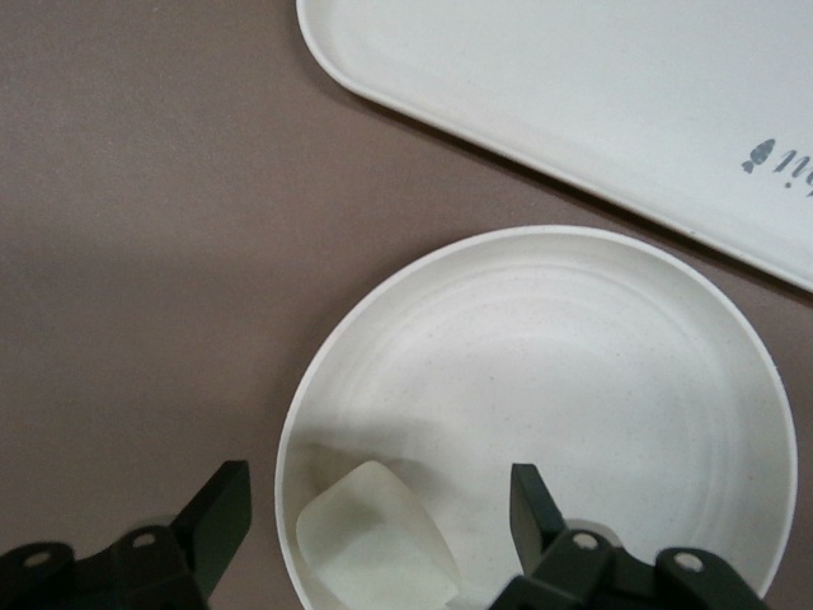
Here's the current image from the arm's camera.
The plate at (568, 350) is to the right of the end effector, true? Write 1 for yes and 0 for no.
1

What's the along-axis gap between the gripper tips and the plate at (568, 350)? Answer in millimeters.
41

